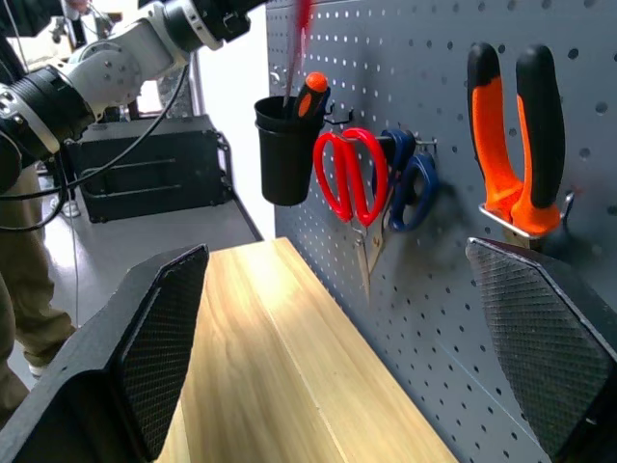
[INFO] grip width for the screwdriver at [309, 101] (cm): 2.4
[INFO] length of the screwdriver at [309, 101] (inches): 1.8
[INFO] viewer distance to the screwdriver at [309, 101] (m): 0.366
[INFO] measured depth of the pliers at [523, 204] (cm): 19.1
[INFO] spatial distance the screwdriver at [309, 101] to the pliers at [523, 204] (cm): 23.2
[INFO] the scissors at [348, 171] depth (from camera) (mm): 334
